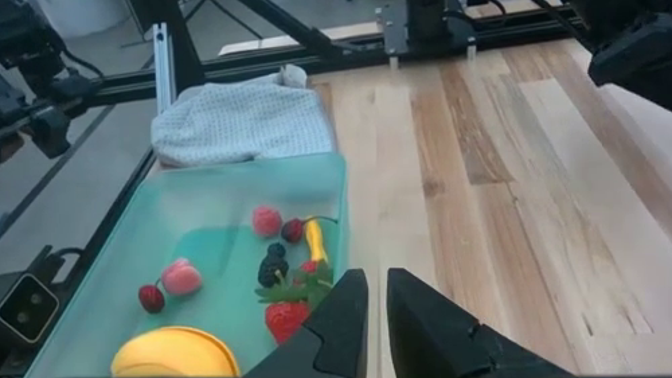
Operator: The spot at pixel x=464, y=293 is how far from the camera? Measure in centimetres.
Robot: Approx. 32.3cm.
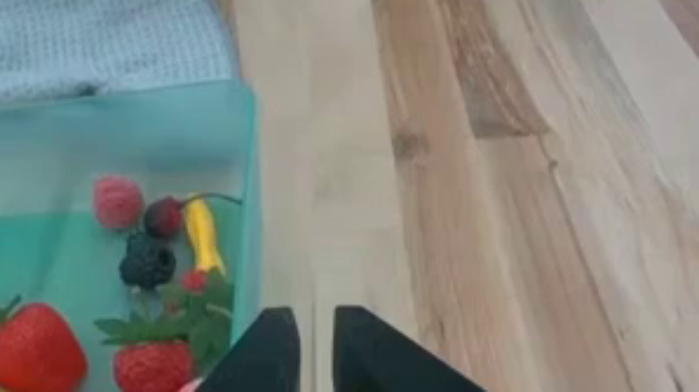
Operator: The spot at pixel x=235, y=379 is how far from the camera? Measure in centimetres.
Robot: Approx. 7.8cm.
